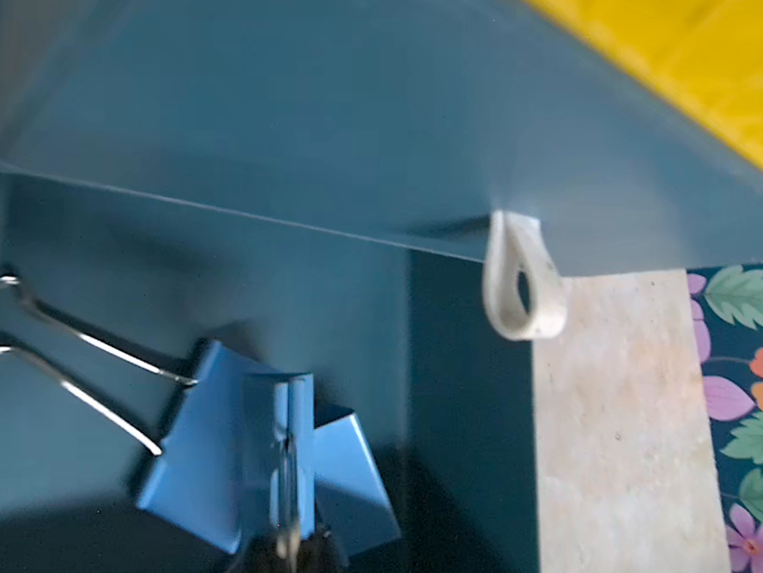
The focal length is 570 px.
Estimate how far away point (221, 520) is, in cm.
18.2
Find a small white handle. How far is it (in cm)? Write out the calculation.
Pixel: (516, 252)
Endpoints: (483, 275), (559, 275)
Apparent size = 559 − 483 = 76 px
Physical size ≈ 1.4 cm
Depth = focal length × physical size ÷ apparent size = 570 × 1.4 ÷ 76 = 10.5 cm
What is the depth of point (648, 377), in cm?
42.8
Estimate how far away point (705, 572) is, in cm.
44.6
